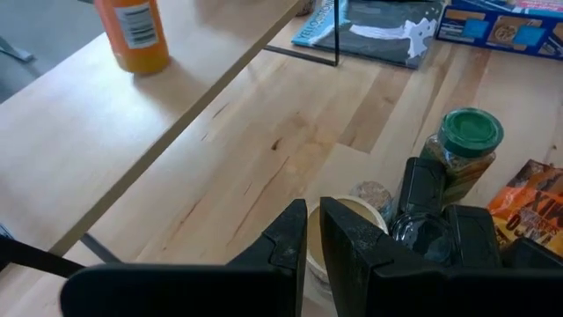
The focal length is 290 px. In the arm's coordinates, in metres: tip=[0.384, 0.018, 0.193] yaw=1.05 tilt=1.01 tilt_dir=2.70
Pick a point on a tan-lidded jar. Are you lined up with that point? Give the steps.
Tan-lidded jar: pixel (314, 239)
Going straight down, the gripper lands at: (323, 310)
Offset right in the picture ≈ -0.001 m
Offset up in the picture ≈ 0.024 m
Picture right, in the arm's axes = (cos(yaw), sin(yaw)) = (cos(1.05), sin(1.05)) = (0.498, 0.867)
Picture up, in the arm's axes = (-sin(yaw), cos(yaw)) = (-0.867, 0.498)
Move = offset right × picture right + offset up × picture up = -0.001 × (0.498, 0.867) + 0.024 × (-0.867, 0.498) = (-0.021, 0.011) m
Target = tip + move = (0.384, 0.018) + (-0.021, 0.011) = (0.363, 0.029) m
Distance to move = √((-0.021)² + 0.011²) = 0.024 m
Lined up (within 0.02 m)? 0.024 ≥ 0.02, so no
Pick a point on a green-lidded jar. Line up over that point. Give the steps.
Green-lidded jar: pixel (462, 151)
Going straight down, the gripper lands at: (323, 310)
Offset right in the picture ≈ 0.122 m
Offset up in the picture ≈ 0.092 m
Picture right, in the arm's axes = (cos(yaw), sin(yaw)) = (cos(1.05), sin(1.05)) = (0.498, 0.867)
Picture up, in the arm's axes = (-sin(yaw), cos(yaw)) = (-0.867, 0.498)
Move = offset right × picture right + offset up × picture up = 0.122 × (0.498, 0.867) + 0.092 × (-0.867, 0.498) = (-0.019, 0.152) m
Target = tip + move = (0.384, 0.018) + (-0.019, 0.152) = (0.365, 0.170) m
Distance to move = √((-0.019)² + 0.152²) = 0.153 m
Lined up to begin with (within 0.02 m)? 0.153 ≥ 0.02, so no
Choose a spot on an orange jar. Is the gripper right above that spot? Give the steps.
Orange jar: pixel (133, 33)
Going straight down, the gripper lands at: (323, 310)
Offset right in the picture ≈ -0.139 m
Offset up in the picture ≈ 0.183 m
Picture right, in the arm's axes = (cos(yaw), sin(yaw)) = (cos(1.05), sin(1.05)) = (0.498, 0.867)
Picture up, in the arm's axes = (-sin(yaw), cos(yaw)) = (-0.867, 0.498)
Move = offset right × picture right + offset up × picture up = -0.139 × (0.498, 0.867) + 0.183 × (-0.867, 0.498) = (-0.228, -0.029) m
Target = tip + move = (0.384, 0.018) + (-0.228, -0.029) = (0.156, -0.011) m
Distance to move = √((-0.228)² + (-0.029)²) = 0.230 m
Lined up (within 0.02 m)? 0.230 ≥ 0.02, so no
